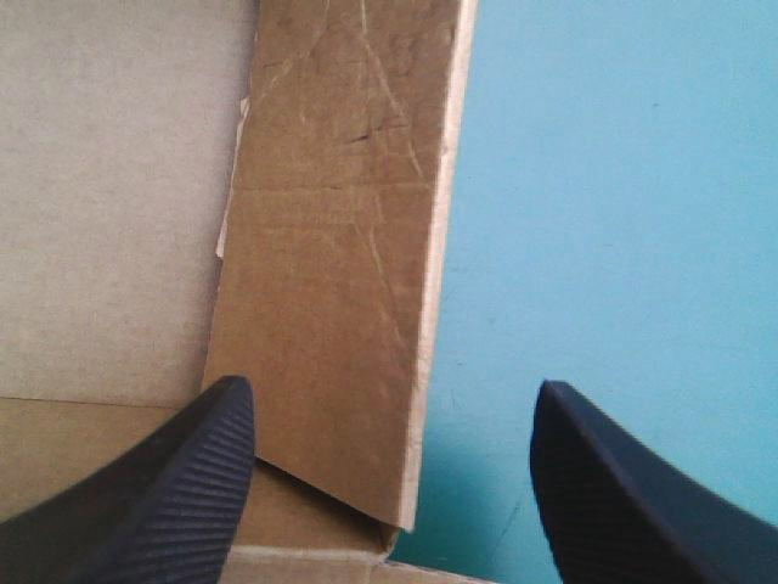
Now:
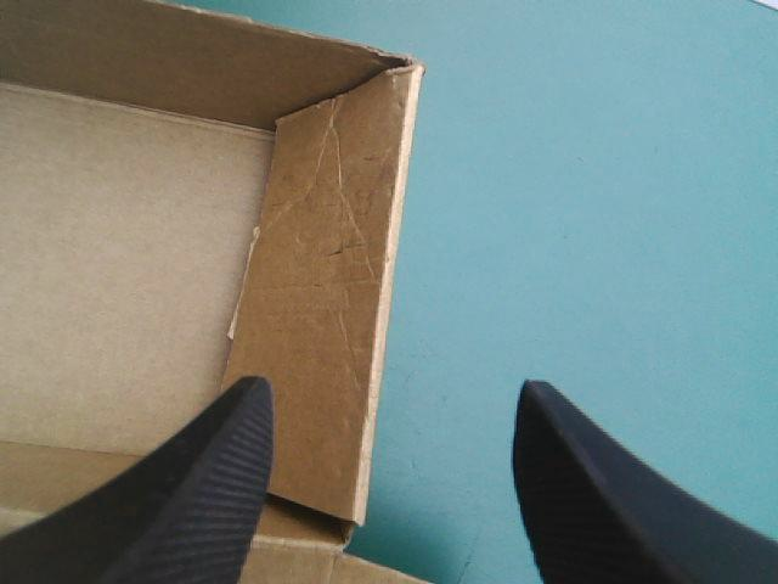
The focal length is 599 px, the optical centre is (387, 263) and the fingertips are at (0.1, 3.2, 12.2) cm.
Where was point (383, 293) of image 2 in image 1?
[439, 204]
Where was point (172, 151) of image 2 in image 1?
out of view
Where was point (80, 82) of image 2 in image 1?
out of view
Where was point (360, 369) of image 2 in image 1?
[403, 317]
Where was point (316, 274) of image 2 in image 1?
[333, 170]
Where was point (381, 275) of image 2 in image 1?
[434, 175]
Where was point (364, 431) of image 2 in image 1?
[411, 406]
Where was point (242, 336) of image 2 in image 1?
[234, 255]
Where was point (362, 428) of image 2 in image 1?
[409, 403]
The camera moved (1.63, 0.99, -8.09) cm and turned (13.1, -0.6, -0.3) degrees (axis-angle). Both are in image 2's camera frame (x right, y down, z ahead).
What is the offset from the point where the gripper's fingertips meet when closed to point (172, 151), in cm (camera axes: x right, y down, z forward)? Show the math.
Same point in image 1: out of view, so can't triangulate
Depth ≈ 32.1 cm
Right of the camera = (x − centre x) × depth / focal length = (172 − 387) × 32.1 / 599 = -11.5 cm
Down from the camera = (y − centre y) × depth / focal length = (151 − 263) × 32.1 / 599 = -6.0 cm
Offset = (right, down, depth) − fingertips = (-11.5, -6.0, 32.1) − (0.1, 3.2, 12.2) = (-11.6, -9.2, 19.9) cm
Would closing now pinch that exact spot? no
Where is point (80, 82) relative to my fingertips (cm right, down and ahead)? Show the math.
Same point in image 1: out of view, so can't triangulate
Depth ≈ 29.9 cm
Right of the camera ≈ -15.1 cm
Down from the camera ≈ -9.0 cm
Offset = (right, down, depth) − fingertips = (-15.1, -9.0, 29.9) − (0.1, 3.2, 12.2) = (-15.2, -12.2, 17.7) cm
Would closing now pinch that exact spot? no
